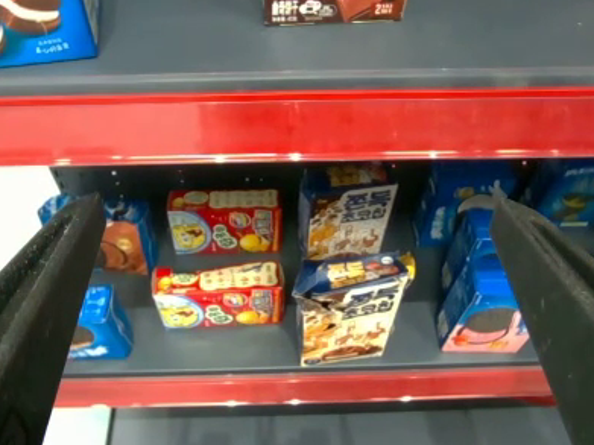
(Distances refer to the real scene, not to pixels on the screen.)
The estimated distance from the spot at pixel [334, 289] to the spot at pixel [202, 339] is 21.1 cm.
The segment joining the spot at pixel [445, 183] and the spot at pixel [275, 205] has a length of 22.9 cm.
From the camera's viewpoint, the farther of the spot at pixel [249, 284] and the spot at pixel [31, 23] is the spot at pixel [249, 284].
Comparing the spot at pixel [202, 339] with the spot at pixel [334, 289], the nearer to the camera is the spot at pixel [334, 289].
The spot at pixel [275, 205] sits 65.8 cm from the camera.
